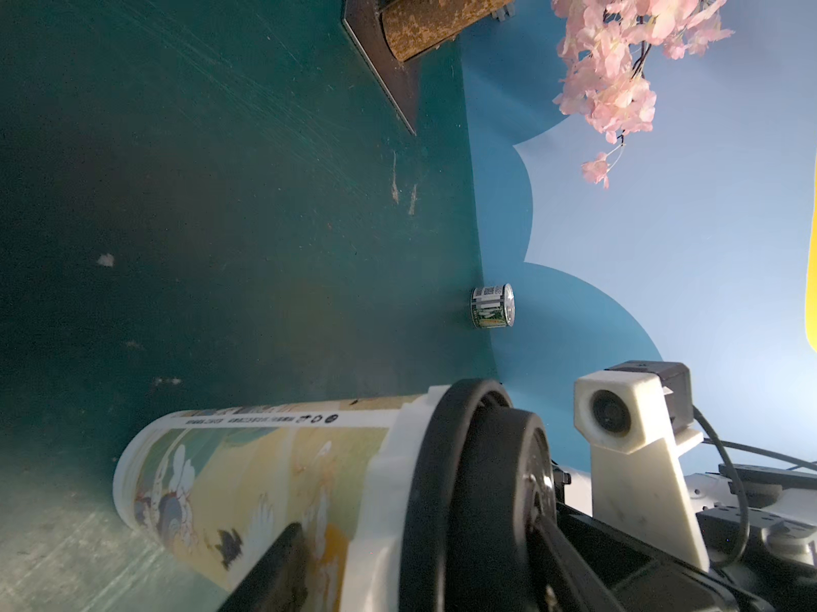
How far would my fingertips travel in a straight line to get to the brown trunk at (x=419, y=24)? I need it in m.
About 0.417 metres.
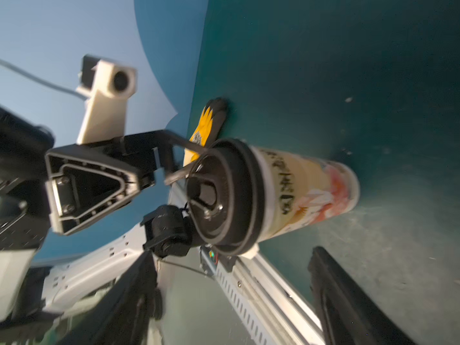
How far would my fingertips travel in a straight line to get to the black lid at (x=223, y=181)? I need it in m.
About 0.073 metres.
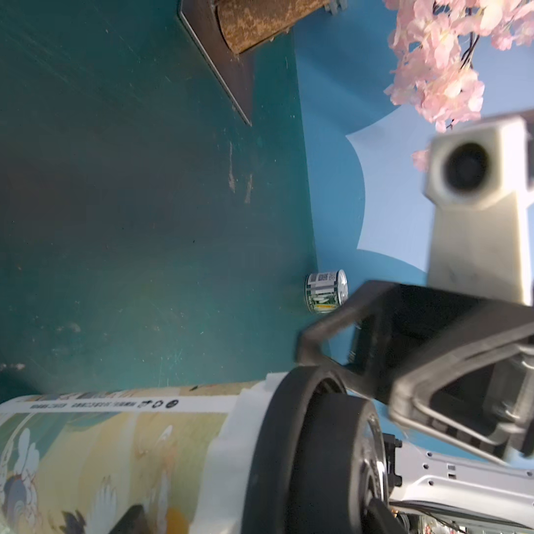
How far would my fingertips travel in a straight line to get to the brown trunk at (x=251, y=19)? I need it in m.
About 0.417 metres.
